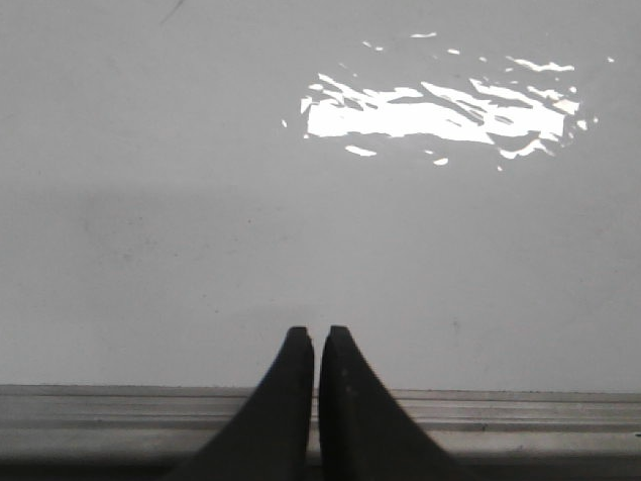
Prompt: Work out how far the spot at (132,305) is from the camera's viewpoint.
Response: 156 millimeters or so.

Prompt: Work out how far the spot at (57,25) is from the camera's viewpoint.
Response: 170 millimeters or so.

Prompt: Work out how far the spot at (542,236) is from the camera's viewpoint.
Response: 172 millimeters or so.

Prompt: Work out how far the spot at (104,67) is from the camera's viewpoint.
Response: 169 millimeters or so.

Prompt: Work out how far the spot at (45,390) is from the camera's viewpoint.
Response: 149 millimeters or so.

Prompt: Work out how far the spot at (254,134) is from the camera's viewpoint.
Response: 169 millimeters or so.

